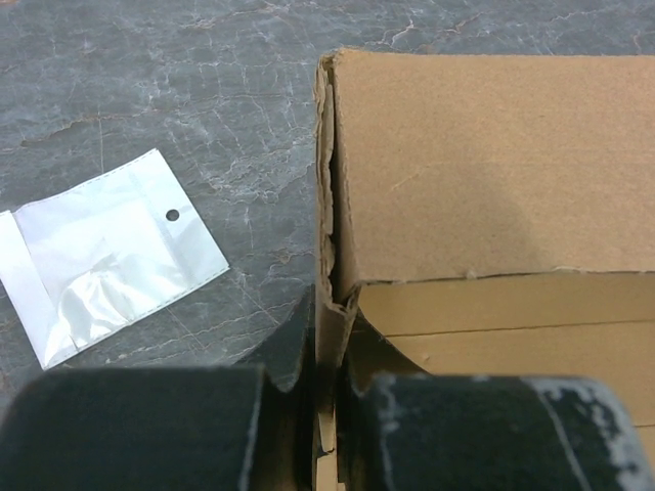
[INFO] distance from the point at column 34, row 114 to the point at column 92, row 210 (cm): 8.1
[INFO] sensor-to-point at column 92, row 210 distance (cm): 23.6
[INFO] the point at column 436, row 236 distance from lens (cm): 7.0
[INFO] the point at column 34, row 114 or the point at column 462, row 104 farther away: point at column 34, row 114
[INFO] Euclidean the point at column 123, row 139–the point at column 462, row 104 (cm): 24.3
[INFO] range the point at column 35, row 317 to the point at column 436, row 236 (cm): 22.7
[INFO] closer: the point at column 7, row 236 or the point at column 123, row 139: point at column 7, row 236
